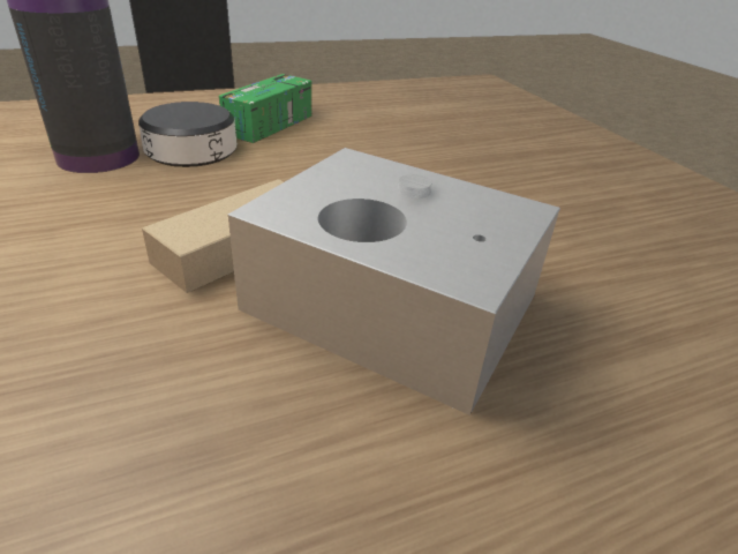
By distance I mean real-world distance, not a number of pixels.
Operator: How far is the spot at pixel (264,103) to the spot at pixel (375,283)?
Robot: 0.343 m.
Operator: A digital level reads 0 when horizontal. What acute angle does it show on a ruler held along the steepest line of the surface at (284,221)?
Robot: 0°.
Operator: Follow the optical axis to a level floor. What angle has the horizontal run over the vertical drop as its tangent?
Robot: 55°.
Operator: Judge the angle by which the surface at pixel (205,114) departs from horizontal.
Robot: 0°.
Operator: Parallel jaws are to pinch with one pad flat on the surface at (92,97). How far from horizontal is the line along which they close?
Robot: 0°.
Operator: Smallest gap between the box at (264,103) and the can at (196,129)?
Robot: 0.006 m.
